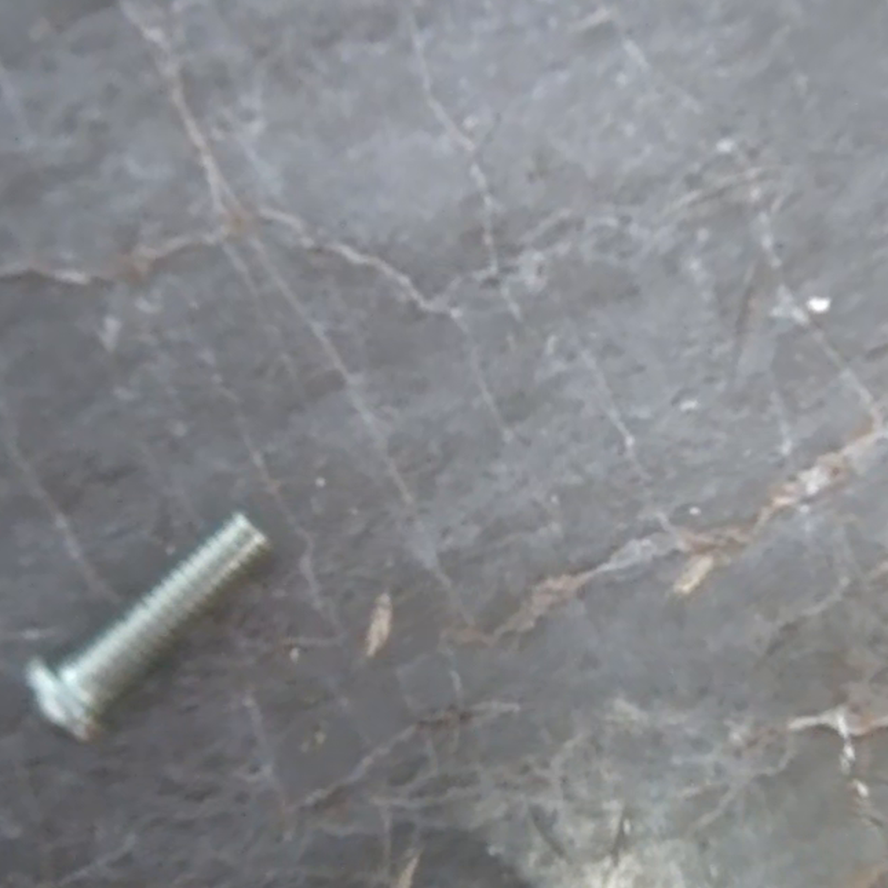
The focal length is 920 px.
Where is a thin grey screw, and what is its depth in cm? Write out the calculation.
Pixel: (72, 687)
Edges: (46, 716), (237, 514)
Apparent size = √((237 − 46)² + (716 − 514)²) = 278 px
Real size ≈ 2.5 cm
Depth = focal length × real size / apparent size = 920 × 2.5 / 278 = 8.3 cm
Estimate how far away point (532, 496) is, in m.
0.093
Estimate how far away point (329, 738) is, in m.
0.091
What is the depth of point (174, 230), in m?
0.083
